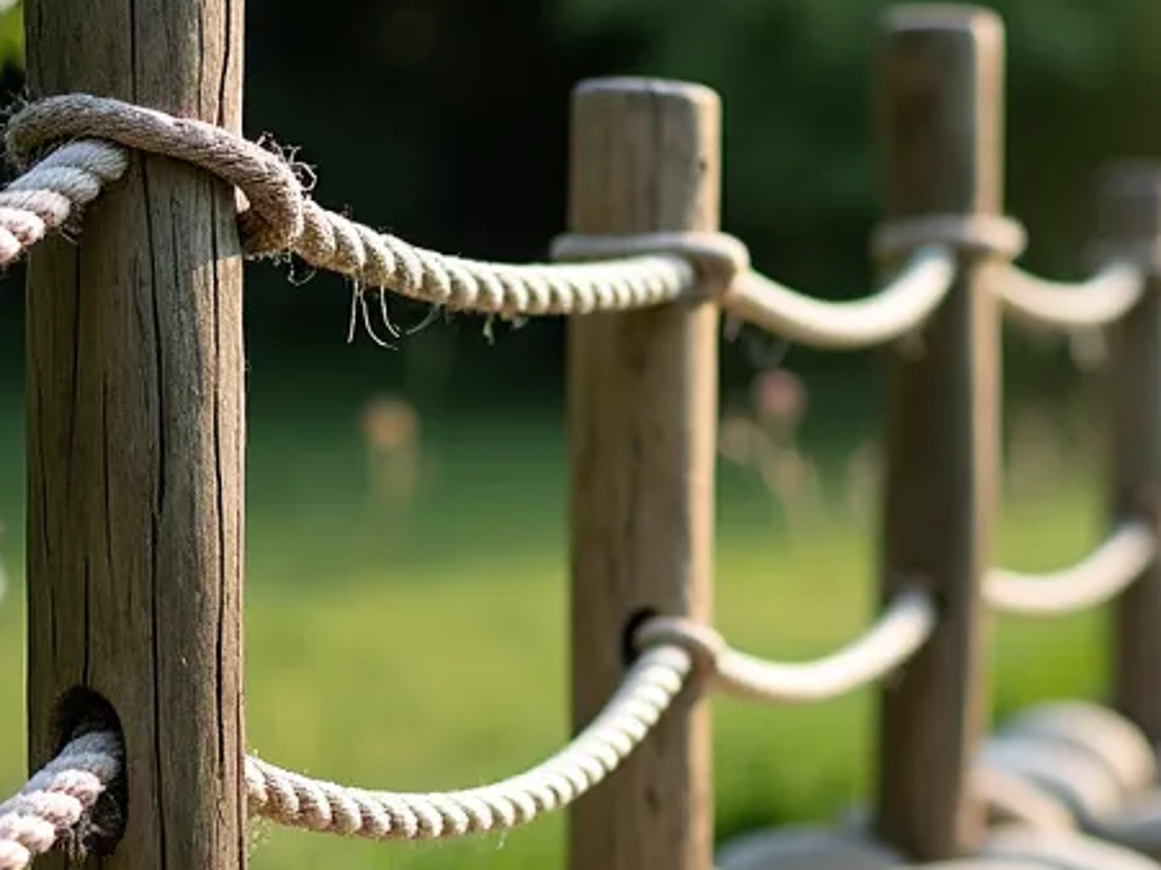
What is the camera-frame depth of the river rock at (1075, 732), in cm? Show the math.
Opposite edges: (1013, 714), (1155, 778)
Real span parallel to the image plane ≈ 27.5 cm
Apparent span = sqrt((1155 - 1013)^2 + (778 - 714)^2) = 156 px
Focal length ≈ 2700 px
Distance from the camera = focal length * real span / apparent span = 2700 * 27.5 / 156 = 476.0 cm
